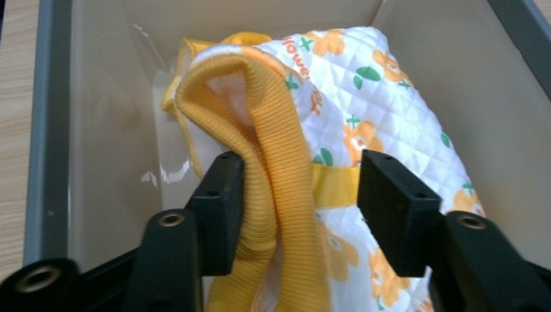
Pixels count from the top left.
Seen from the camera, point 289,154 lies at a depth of 3.8 inches.
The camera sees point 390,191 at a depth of 3.1 inches.
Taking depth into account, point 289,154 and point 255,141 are 0.6 inches apart.
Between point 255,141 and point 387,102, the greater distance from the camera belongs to point 387,102.
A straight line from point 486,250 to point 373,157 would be 1.7 inches long.
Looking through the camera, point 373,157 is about 3.7 inches away.
